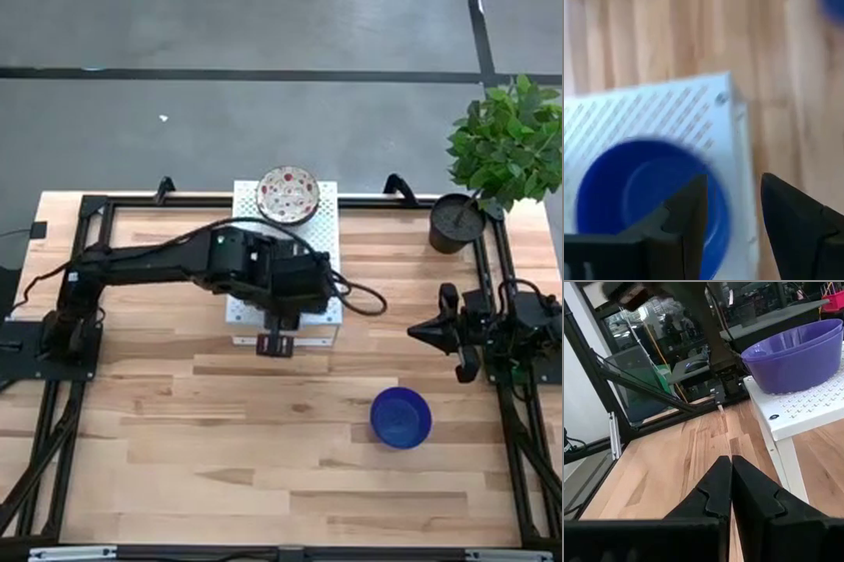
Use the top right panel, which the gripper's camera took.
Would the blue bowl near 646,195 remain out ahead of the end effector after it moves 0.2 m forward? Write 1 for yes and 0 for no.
0

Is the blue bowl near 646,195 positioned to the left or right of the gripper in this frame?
Left, no doubt.

